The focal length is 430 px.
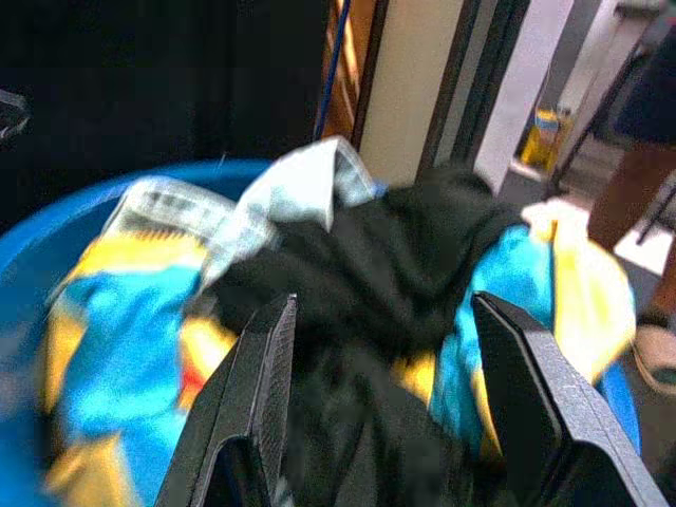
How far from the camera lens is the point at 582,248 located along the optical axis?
240 millimetres

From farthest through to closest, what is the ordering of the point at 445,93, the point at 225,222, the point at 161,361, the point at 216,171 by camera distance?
1. the point at 445,93
2. the point at 216,171
3. the point at 225,222
4. the point at 161,361

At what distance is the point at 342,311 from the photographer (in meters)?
0.232

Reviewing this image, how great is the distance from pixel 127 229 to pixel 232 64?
0.562 ft

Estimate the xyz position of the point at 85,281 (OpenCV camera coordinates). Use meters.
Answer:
(-0.132, 0.017, 0.223)

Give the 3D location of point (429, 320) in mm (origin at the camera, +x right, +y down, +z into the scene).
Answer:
(53, 41, 248)

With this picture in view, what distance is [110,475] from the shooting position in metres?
0.189

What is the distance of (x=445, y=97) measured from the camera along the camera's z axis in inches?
36.91

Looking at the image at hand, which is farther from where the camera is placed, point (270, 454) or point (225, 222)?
point (225, 222)

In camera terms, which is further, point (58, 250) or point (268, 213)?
point (268, 213)

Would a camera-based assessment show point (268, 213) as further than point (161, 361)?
Yes

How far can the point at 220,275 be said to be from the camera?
239 mm

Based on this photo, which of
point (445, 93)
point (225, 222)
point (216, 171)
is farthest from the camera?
point (445, 93)

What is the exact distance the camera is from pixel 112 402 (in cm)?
20.3

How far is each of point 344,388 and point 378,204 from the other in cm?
14.3

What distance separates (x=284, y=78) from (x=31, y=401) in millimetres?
301

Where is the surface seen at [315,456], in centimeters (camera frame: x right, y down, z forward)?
(-0.9, 8.5, 17.5)

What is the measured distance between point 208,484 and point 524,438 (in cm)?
5.6

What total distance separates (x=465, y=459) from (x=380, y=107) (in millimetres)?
1026

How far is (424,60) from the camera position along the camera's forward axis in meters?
0.976

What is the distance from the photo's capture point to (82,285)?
8.76 inches

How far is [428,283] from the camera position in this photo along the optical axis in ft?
0.829

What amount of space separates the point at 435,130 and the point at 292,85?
65.4cm
